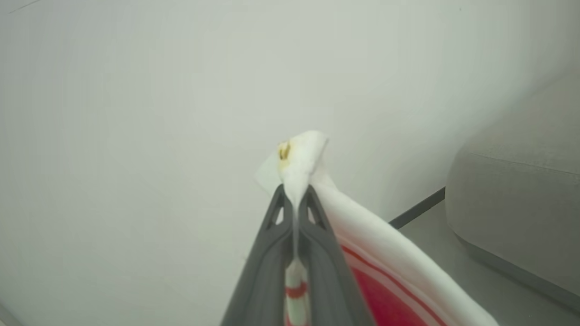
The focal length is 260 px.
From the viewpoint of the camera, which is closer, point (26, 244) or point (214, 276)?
point (26, 244)

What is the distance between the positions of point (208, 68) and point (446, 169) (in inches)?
31.69

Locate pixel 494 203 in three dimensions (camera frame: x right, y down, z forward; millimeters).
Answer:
(398, 79, 481)

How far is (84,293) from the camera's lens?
21.20 inches

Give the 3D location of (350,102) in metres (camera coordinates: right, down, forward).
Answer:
(0.156, -0.155, 0.656)

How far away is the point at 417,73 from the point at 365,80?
0.601 feet

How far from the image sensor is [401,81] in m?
0.70

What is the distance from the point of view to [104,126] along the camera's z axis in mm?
483

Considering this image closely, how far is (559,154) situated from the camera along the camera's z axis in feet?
1.28

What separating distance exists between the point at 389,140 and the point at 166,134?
22.63 inches

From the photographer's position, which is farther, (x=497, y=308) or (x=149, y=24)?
(x=497, y=308)

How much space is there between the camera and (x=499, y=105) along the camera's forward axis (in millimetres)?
882

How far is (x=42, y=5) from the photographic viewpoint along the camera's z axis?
40.1 cm

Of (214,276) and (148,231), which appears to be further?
(214,276)

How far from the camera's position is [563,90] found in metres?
0.54

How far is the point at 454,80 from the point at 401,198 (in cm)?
40.8

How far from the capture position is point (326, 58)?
60.5 centimetres
